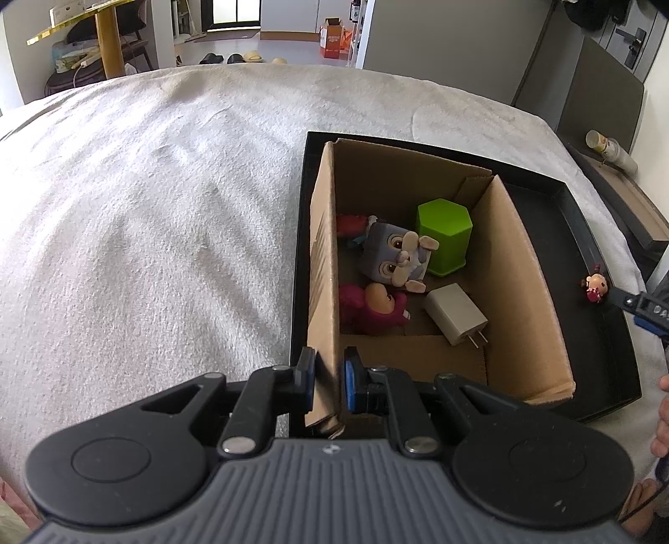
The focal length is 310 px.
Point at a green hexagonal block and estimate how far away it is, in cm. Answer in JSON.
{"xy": [444, 237], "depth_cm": 23.6}
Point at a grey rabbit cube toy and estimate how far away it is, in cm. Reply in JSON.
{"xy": [394, 255], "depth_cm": 22.2}
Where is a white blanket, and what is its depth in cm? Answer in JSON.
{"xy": [146, 209], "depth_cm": 29.9}
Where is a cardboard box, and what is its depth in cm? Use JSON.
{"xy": [518, 267], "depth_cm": 20.5}
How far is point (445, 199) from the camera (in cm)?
26.2
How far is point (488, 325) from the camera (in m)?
0.236
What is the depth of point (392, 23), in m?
1.085
